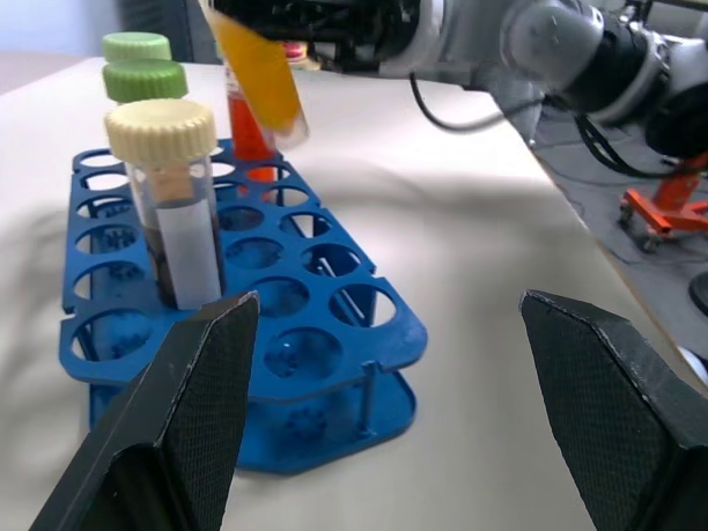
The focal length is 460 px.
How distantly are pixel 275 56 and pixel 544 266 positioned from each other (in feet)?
0.701

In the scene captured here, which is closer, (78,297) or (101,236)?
(78,297)

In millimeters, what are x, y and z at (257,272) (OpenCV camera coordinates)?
(-43, 3, 204)

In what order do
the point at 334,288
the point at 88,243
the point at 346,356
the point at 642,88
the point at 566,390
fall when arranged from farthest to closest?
1. the point at 642,88
2. the point at 88,243
3. the point at 334,288
4. the point at 346,356
5. the point at 566,390

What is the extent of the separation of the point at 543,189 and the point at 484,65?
0.151 m

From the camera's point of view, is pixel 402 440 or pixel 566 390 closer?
pixel 566 390

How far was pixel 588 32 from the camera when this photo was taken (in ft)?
0.945

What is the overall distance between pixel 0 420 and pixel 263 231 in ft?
0.454

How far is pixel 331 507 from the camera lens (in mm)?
167

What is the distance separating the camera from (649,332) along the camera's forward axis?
26.0 centimetres

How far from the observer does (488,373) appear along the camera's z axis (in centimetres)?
22.4

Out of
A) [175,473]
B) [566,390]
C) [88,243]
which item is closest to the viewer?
[175,473]

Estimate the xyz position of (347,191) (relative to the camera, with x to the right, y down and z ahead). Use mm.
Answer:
(-5, -61, 380)

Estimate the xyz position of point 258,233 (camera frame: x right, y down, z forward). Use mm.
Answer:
(-48, -16, 232)

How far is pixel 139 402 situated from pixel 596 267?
1.035ft

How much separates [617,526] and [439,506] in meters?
0.114

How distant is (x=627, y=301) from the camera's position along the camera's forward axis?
0.285 meters

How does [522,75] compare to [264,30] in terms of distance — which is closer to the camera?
[264,30]

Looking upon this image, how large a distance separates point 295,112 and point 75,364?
15.9 cm

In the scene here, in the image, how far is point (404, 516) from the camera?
0.166m

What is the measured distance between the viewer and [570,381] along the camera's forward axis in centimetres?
8.1

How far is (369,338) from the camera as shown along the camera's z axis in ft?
0.573

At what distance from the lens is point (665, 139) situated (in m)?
0.319
